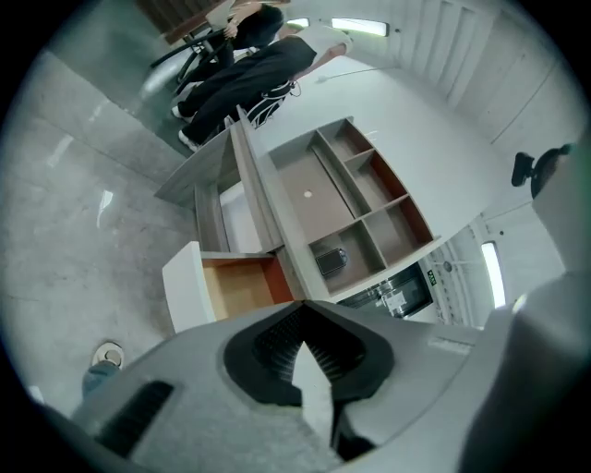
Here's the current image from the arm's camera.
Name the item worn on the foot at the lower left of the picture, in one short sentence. It is a shoe.
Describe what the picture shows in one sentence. A fisheye view past a gripper shows a white table with a divided grey organizer and an open drawer, with people in dark trousers nearby on a grey floor.
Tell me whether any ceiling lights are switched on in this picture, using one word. Yes
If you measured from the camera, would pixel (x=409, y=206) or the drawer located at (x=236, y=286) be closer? the drawer located at (x=236, y=286)
